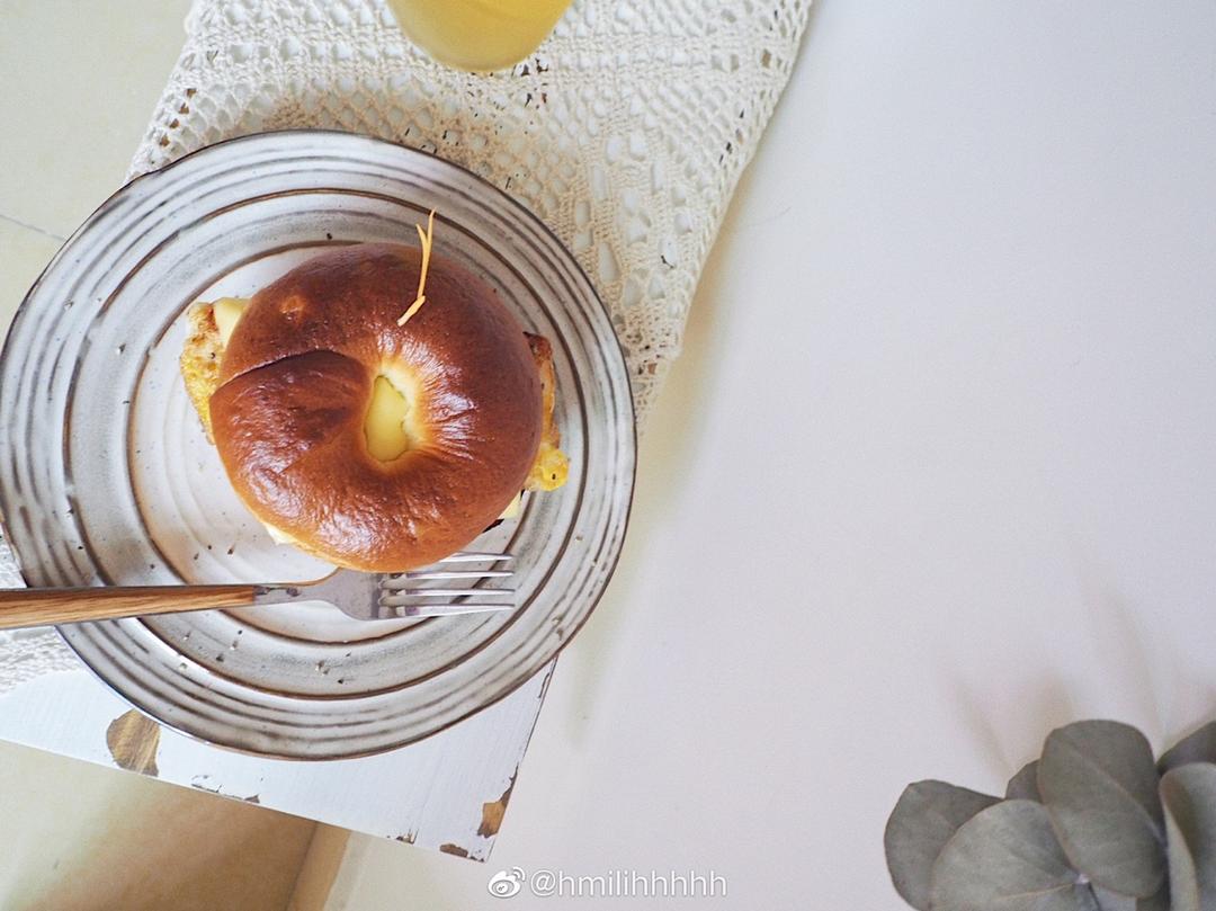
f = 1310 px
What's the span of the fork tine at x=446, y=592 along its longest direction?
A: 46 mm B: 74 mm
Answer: A
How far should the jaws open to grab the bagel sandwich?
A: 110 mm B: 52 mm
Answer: A
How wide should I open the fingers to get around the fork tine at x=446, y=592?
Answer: 3 mm
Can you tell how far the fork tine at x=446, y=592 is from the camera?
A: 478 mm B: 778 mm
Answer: A
